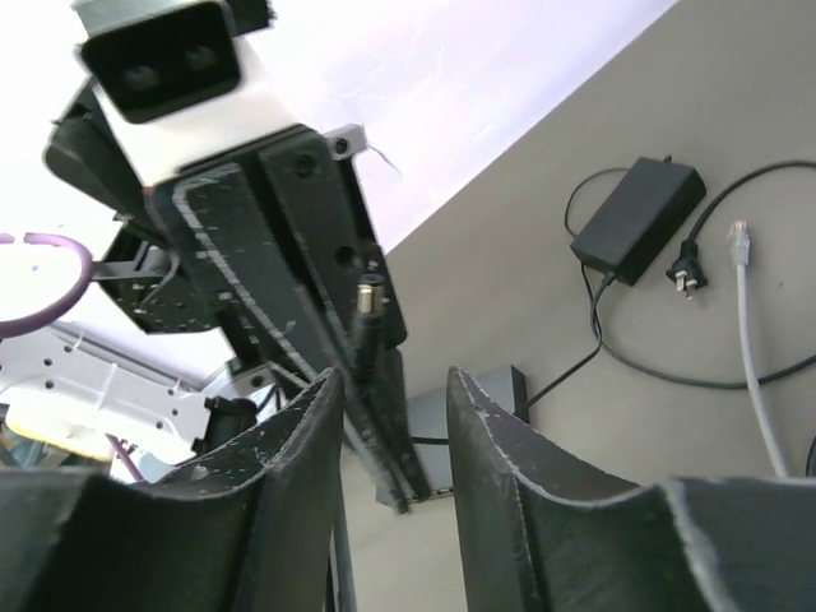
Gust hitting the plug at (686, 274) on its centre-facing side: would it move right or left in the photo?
Right
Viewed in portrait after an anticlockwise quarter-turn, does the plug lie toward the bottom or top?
Top
